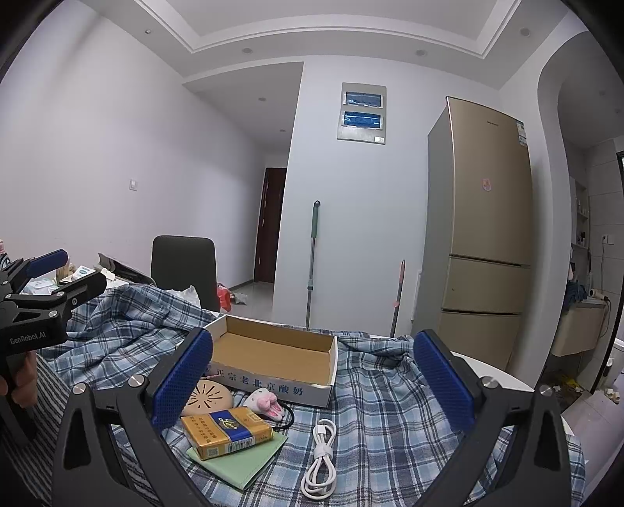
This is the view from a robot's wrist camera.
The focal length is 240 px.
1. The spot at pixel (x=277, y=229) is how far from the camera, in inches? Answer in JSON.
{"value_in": 170.7}
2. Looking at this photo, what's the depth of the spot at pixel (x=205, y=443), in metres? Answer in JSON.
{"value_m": 0.157}
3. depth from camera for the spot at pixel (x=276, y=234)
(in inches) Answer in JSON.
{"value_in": 171.1}
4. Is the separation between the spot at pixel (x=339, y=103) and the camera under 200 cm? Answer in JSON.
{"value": true}
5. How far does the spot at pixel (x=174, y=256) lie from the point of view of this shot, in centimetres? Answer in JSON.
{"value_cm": 108.1}
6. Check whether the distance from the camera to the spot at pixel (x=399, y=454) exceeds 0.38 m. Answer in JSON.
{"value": false}
